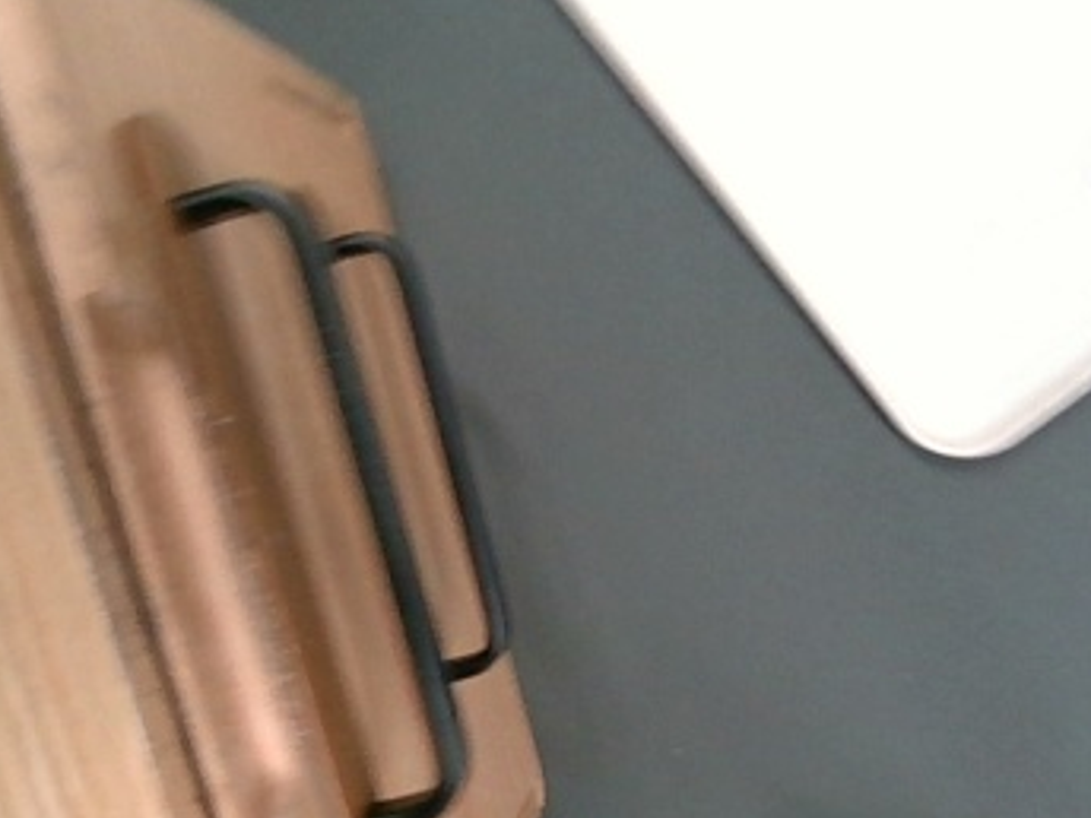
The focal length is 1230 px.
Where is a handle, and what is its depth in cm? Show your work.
Location: (229, 201)
Edge pixels: (275, 184), (462, 780)
Size in pixels = √((462 − 275)² + (780 − 184)²) = 625 px
True size ≈ 16.8 cm
Depth = focal length × true size ÷ size in pixels = 1230 × 16.8 ÷ 625 = 33.1 cm
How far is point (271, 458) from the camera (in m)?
0.330
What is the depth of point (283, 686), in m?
0.295
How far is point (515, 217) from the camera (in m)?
0.559
